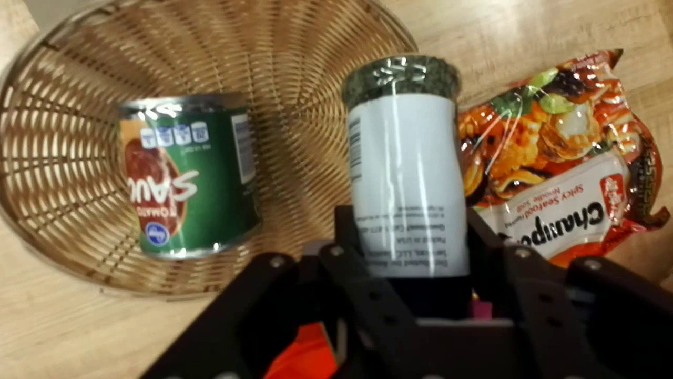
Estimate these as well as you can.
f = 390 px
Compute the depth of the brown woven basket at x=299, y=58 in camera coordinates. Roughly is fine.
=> about 234 mm
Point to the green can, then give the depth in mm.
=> x=215, y=200, 176 mm
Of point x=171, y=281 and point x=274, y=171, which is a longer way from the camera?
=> point x=274, y=171
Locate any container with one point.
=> x=407, y=158
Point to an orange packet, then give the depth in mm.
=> x=573, y=142, 227 mm
